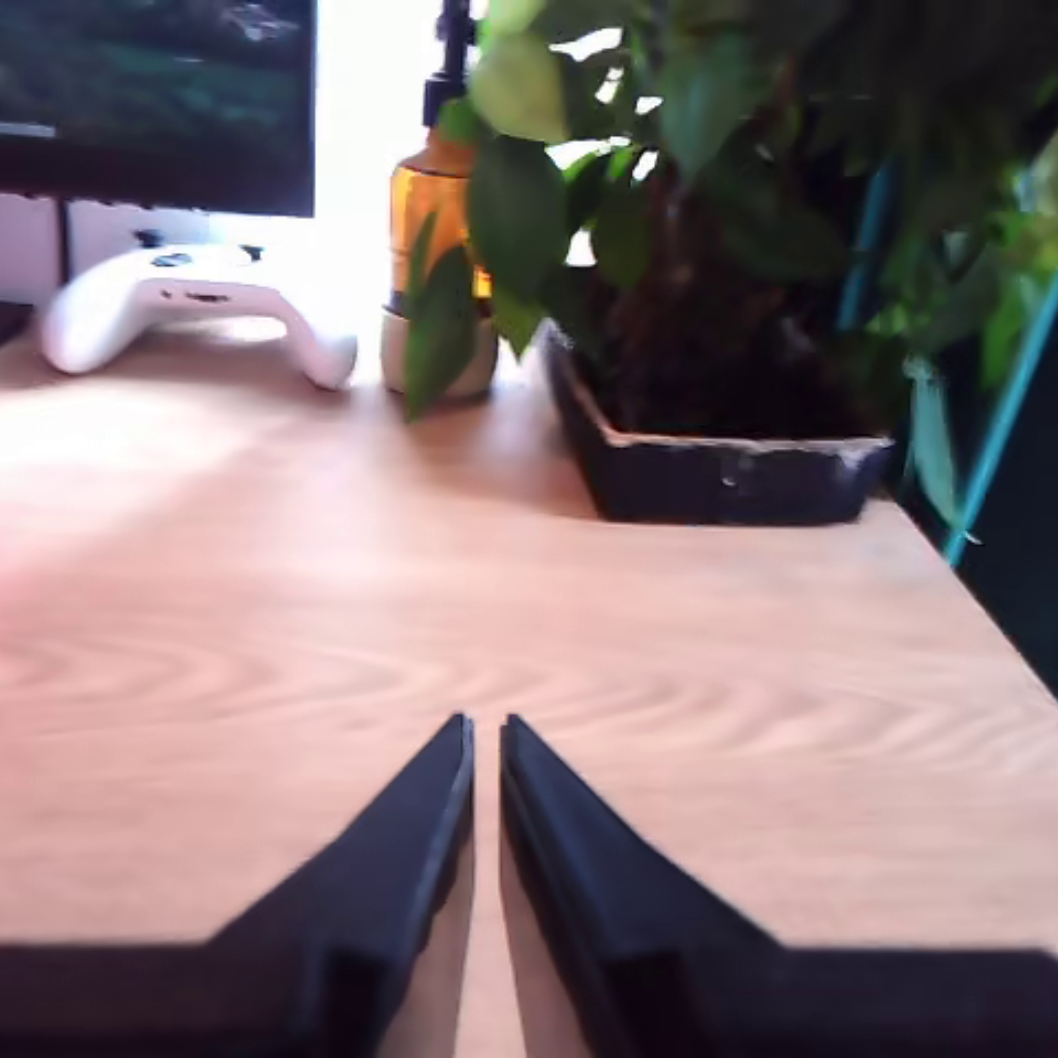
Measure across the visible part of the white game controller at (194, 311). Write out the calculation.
Physical size ≈ 14.5 cm
Edge pixels: (50, 303), (345, 321)
Size in pixels = √((345 − 50)² + (321 − 303)²) = 296 px
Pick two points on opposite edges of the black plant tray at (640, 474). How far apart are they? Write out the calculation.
Physical size ≈ 13.5 cm
Edge pixels: (561, 415), (855, 515)
Size in pixels = √((855 − 561)² + (515 − 415)²) = 311 px
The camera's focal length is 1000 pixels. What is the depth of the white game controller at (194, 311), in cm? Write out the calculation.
Distance = focal length × physical size ÷ size in pixels = 1000 × 14.5 ÷ 296 = 49.0 cm
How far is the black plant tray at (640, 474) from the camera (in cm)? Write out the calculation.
Distance = focal length × physical size ÷ size in pixels = 1000 × 13.5 ÷ 311 = 43.4 cm
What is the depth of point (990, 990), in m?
0.054
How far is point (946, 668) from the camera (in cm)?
35.2
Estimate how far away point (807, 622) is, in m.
0.369
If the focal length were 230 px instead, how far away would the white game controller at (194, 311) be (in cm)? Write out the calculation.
Distance = focal length × physical size ÷ size in pixels = 230 × 14.5 ÷ 296 = 11.3 cm
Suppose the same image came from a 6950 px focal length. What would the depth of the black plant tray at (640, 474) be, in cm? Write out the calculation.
Distance = focal length × physical size ÷ size in pixels = 6950 × 13.5 ÷ 311 = 301.7 cm
